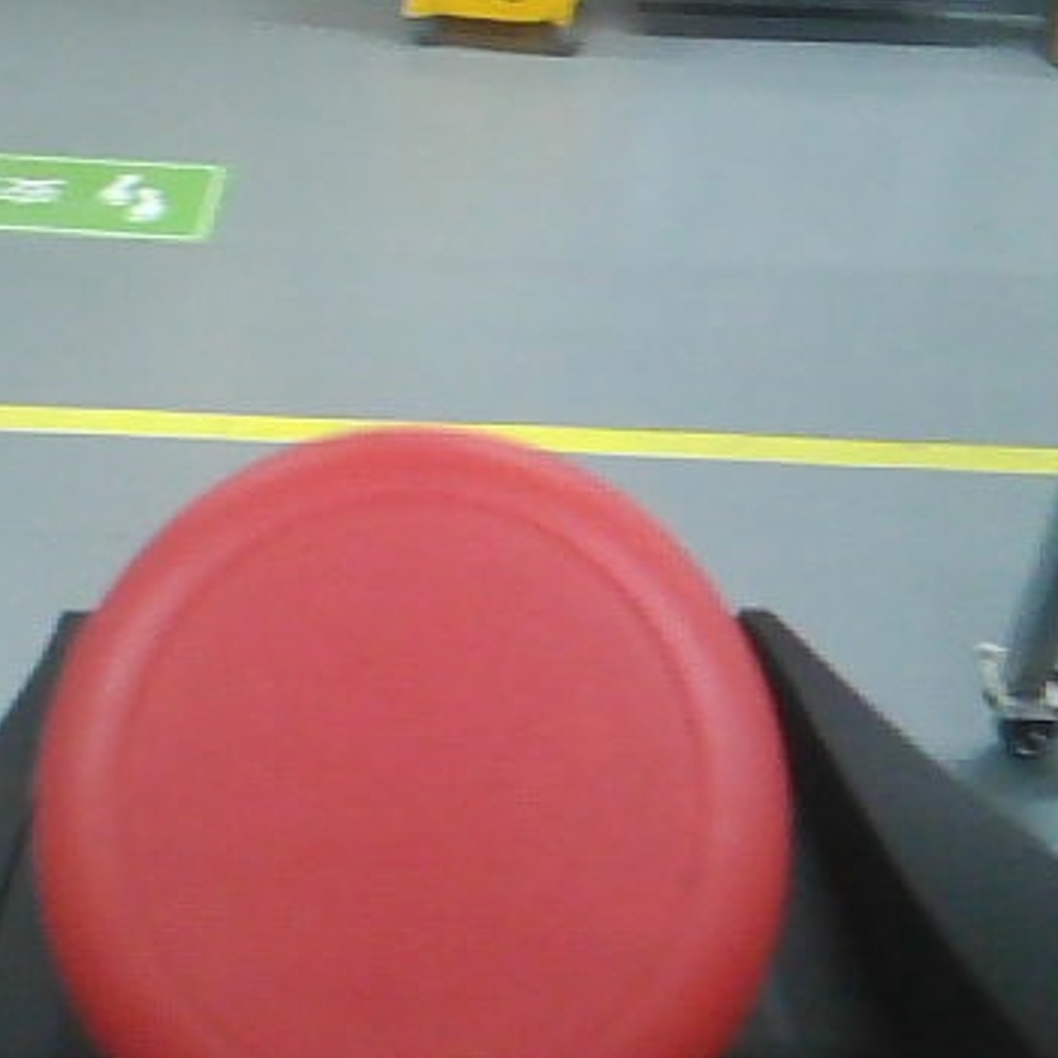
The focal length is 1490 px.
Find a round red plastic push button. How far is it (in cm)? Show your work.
Pixel: (414, 779)
Endpoints: (43, 764), (782, 764)
Size in pixels = 782 - 43 = 739 px
Physical size ≈ 4.0 cm
Distance = focal length · physical size / size in pixels = 1490 · 4.0 / 739 = 8.1 cm
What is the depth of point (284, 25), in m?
3.14
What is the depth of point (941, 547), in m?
1.77
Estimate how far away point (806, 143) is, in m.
2.73
